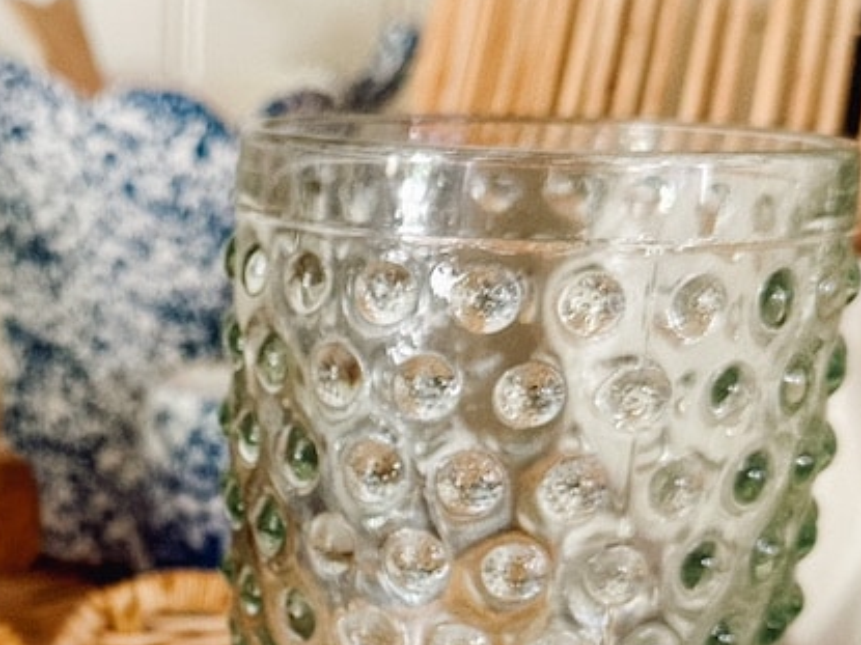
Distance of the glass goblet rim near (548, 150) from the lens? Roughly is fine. Depth: 38 centimeters.
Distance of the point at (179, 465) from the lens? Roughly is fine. Depth: 53 centimeters.
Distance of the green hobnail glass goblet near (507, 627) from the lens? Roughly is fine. Depth: 38 centimeters.
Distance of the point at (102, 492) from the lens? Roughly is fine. Depth: 59 centimeters.
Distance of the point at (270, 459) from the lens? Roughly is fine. Depth: 39 centimeters.
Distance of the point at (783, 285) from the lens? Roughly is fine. Depth: 37 centimeters.
